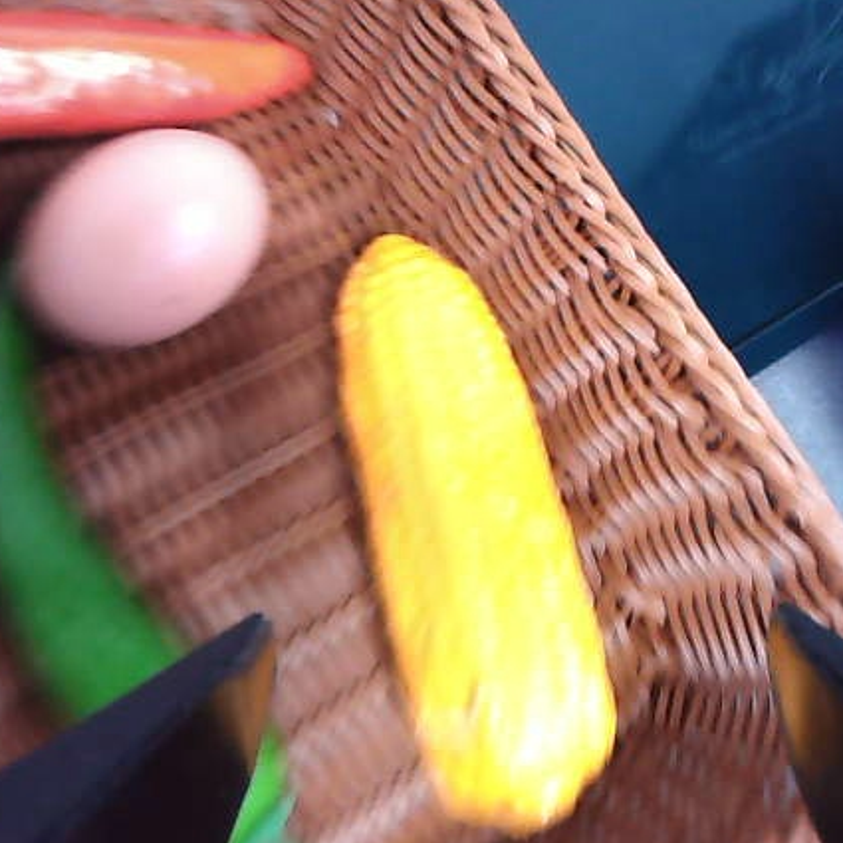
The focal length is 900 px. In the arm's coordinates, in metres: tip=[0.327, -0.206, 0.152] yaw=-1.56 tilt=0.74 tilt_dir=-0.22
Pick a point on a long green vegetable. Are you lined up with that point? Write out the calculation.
Long green vegetable: at (42, 558)
Where the gripper would land if it went straight down: (459, 676)
Offset right in the picture ≈ -0.088 m
Offset up in the picture ≈ 0.024 m
Picture right, in the arm's axes = (cos(yaw), sin(yaw)) = (cos(-1.56), sin(-1.56)) = (0.011, -1.000)
Picture up, in the arm's axes = (-sin(yaw), cos(yaw)) = (1.000, 0.011)
Move = offset right × picture right + offset up × picture up = -0.088 × (0.011, -1.000) + 0.024 × (1.000, 0.011) = (0.023, 0.088) m
Target = tip + move = (0.327, -0.206) + (0.023, 0.088) = (0.350, -0.118) m
Length of the move = √(0.023² + 0.088²) = 0.091 m
Lined up (within 0.02 m)? 0.091 ≥ 0.02, so no
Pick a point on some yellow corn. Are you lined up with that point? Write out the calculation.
Yellow corn: at (471, 596)
Where the gripper would land if it went straight down: (459, 676)
Offset right in the picture ≈ 0.002 m
Offset up in the picture ≈ 0.017 m
Picture right, in the arm's axes = (cos(yaw), sin(yaw)) = (cos(-1.56), sin(-1.56)) = (0.011, -1.000)
Picture up, in the arm's axes = (-sin(yaw), cos(yaw)) = (1.000, 0.011)
Move = offset right × picture right + offset up × picture up = 0.002 × (0.011, -1.000) + 0.017 × (1.000, 0.011) = (0.017, -0.002) m
Target = tip + move = (0.327, -0.206) + (0.017, -0.002) = (0.344, -0.208) m
Length of the move = √(0.017² + (-0.002)²) = 0.017 m
Lined up (within 0.02 m)? 0.017 < 0.02, so yes
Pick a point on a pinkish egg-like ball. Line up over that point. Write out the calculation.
Pinkish egg-like ball: at (145, 235)
Where the gripper would land if it went straight down: (459, 676)
Offset right in the picture ≈ -0.075 m
Offset up in the picture ≈ 0.098 m
Picture right, in the arm's axes = (cos(yaw), sin(yaw)) = (cos(-1.56), sin(-1.56)) = (0.011, -1.000)
Picture up, in the arm's axes = (-sin(yaw), cos(yaw)) = (1.000, 0.011)
Move = offset right × picture right + offset up × picture up = -0.075 × (0.011, -1.000) + 0.098 × (1.000, 0.011) = (0.097, 0.076) m
Target = tip + move = (0.327, -0.206) + (0.097, 0.076) = (0.424, -0.130) m
Length of the move = √(0.097² + 0.076²) = 0.123 m
Already lined up (within 0.02 m)? 0.123 ≥ 0.02, so no
